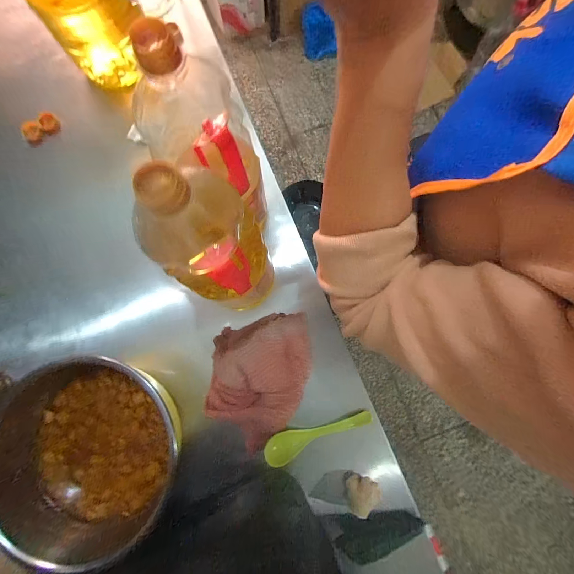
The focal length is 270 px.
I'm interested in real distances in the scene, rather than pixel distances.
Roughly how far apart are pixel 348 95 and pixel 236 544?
40.9cm

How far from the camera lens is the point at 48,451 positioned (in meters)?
0.41

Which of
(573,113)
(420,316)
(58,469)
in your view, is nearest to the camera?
(573,113)

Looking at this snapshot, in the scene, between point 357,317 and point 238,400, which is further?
point 238,400

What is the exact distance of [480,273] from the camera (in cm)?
17.4

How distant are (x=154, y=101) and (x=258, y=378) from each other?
0.36 metres

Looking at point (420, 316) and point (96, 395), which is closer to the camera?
point (420, 316)

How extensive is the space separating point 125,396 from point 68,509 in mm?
171

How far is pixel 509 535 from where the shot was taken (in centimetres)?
112.0

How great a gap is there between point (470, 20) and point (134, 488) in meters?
2.39

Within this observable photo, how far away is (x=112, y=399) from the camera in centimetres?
42.2

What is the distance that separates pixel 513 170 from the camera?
139 mm

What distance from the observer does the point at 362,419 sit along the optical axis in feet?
1.35

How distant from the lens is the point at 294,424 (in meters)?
0.44

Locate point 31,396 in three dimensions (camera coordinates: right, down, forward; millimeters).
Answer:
(-376, 162, 404)

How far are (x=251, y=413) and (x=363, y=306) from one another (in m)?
0.28

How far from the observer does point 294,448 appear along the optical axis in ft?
1.35

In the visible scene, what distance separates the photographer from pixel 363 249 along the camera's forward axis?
212 mm

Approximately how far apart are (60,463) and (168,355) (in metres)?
0.25

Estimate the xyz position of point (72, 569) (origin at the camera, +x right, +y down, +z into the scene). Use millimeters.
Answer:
(-276, 363, 353)

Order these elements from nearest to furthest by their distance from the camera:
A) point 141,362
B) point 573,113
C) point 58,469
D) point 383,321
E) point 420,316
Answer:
1. point 573,113
2. point 420,316
3. point 383,321
4. point 58,469
5. point 141,362

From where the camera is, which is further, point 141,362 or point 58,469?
point 141,362

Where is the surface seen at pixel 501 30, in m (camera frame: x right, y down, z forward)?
(1.107, -1.324, 1.419)
